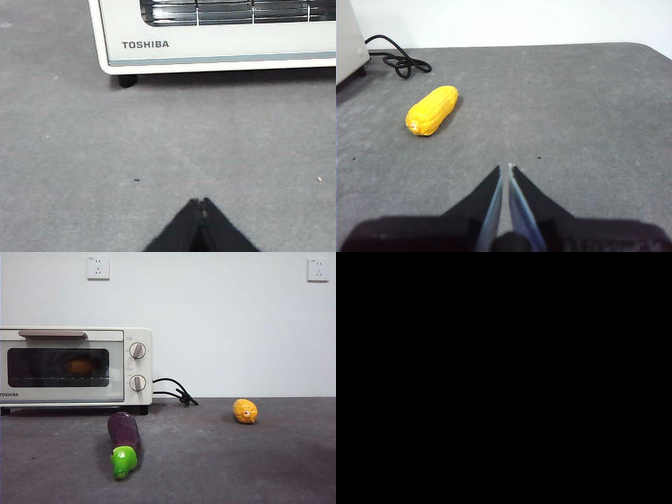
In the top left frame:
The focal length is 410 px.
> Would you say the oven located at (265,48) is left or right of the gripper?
My answer: right.
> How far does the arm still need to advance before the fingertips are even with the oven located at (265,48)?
That'd be 27.4 cm.
